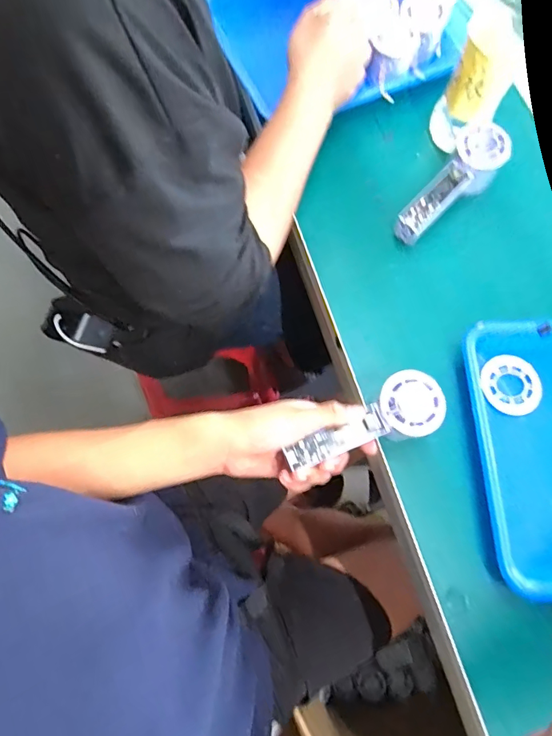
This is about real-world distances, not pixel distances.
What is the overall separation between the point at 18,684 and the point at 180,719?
0.107 metres

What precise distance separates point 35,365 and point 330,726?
5.533ft

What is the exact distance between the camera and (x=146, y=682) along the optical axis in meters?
0.255

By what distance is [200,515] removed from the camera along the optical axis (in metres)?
0.549

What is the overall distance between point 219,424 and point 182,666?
176 mm

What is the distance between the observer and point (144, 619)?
0.937ft

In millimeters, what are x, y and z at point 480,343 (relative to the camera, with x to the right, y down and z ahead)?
(213, -25, 455)

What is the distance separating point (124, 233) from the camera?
31.7 cm

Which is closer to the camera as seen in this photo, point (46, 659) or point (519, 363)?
point (46, 659)

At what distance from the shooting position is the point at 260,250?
38.9cm

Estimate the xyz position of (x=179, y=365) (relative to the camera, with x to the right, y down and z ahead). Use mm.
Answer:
(-147, -4, 666)

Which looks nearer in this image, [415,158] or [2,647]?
[2,647]

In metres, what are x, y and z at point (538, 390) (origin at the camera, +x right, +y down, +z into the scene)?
(0.264, 0.023, 0.441)

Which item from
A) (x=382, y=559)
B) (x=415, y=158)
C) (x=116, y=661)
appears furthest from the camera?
(x=382, y=559)

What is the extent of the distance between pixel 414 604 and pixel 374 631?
2.67 inches

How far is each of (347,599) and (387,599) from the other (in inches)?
2.36

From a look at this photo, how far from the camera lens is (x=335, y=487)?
1.009 metres

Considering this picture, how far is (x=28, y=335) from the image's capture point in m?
1.877

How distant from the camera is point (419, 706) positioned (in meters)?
0.813

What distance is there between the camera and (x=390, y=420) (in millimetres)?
388

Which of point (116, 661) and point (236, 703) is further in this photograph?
point (236, 703)

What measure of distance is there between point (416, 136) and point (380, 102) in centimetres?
6.1

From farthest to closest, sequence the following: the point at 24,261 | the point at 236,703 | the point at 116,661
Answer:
the point at 24,261, the point at 236,703, the point at 116,661
